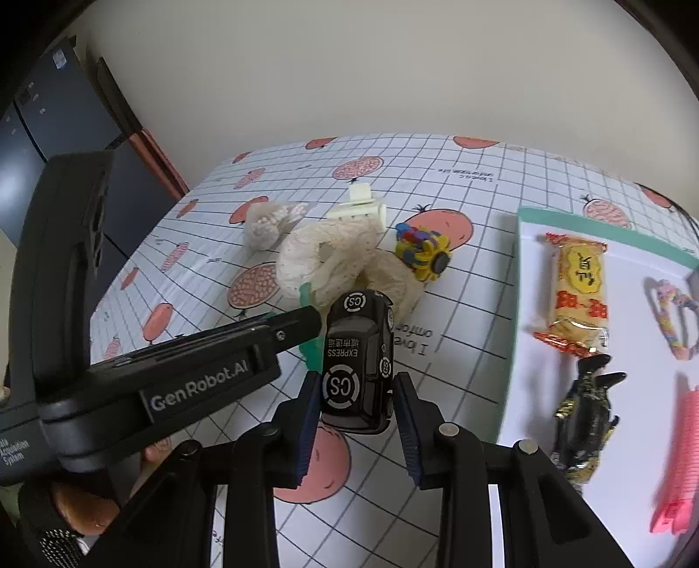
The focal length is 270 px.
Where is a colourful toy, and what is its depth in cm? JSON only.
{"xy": [423, 249], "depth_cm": 18.0}
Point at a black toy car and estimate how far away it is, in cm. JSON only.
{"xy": [358, 355], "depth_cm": 11.3}
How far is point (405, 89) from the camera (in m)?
0.32
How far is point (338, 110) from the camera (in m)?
0.41
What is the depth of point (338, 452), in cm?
15.2
